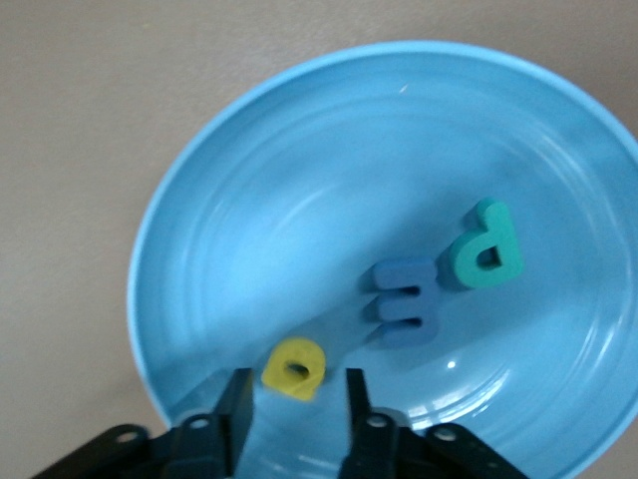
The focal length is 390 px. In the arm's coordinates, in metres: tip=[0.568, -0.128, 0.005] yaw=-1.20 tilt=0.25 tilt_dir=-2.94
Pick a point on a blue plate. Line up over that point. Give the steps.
Blue plate: pixel (299, 200)
Where the gripper would land: (297, 390)
Gap right in the image ≈ 0.003 m
Gap up in the image ≈ 0.080 m
Image right, in the arm's axes = (cos(yaw), sin(yaw)) = (cos(-1.20), sin(-1.20)) = (0.362, -0.932)
Image up, in the arm's axes = (-sin(yaw), cos(yaw)) = (0.932, 0.362)
Move = gap right * image right + gap up * image up = 0.003 * (0.362, -0.932) + 0.080 * (0.932, 0.362) = (0.076, 0.026) m
Target = tip + move = (0.568, -0.128) + (0.076, 0.026) = (0.644, -0.102) m
Length of the move = sqrt(0.076^2 + 0.026^2) = 0.080 m
Lined up to begin with (within 0.02 m)? 0.080 >= 0.02, so no
